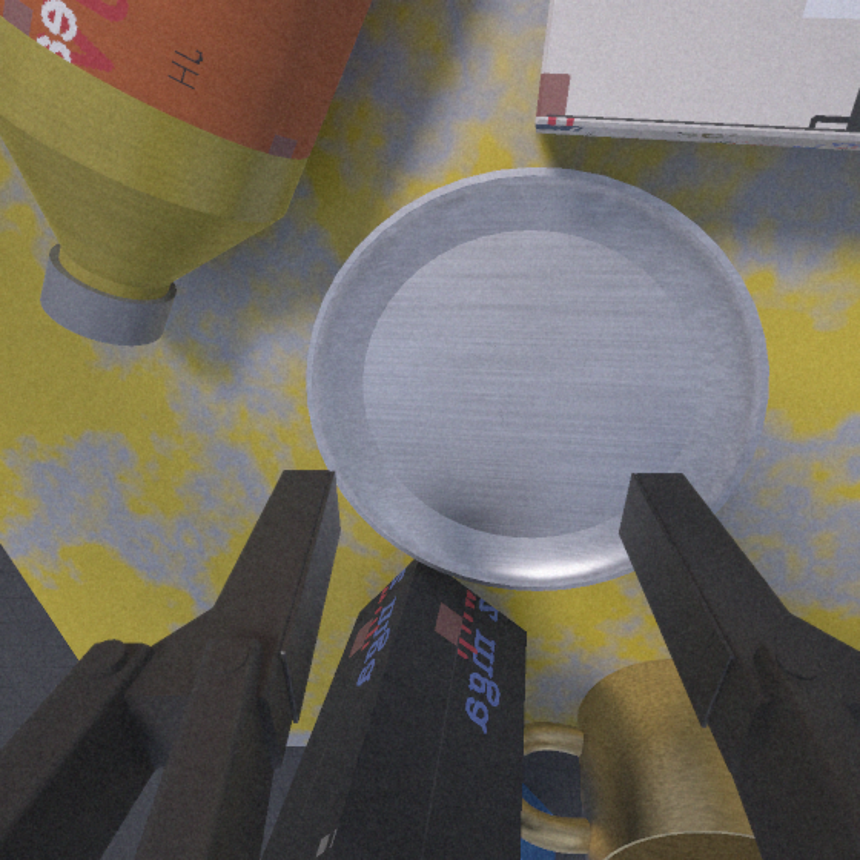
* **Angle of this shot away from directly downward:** 27 deg
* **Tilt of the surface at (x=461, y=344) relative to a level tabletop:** 0 deg
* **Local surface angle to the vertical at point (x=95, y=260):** 54 deg
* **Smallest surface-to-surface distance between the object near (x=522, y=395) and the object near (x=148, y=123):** 2 cm
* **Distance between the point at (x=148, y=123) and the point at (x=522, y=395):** 12 cm
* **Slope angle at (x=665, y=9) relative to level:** 0 deg
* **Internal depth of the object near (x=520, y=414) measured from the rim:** 1 cm
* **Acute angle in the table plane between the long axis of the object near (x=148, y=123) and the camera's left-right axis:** 60 deg
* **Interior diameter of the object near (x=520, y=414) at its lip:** 13 cm
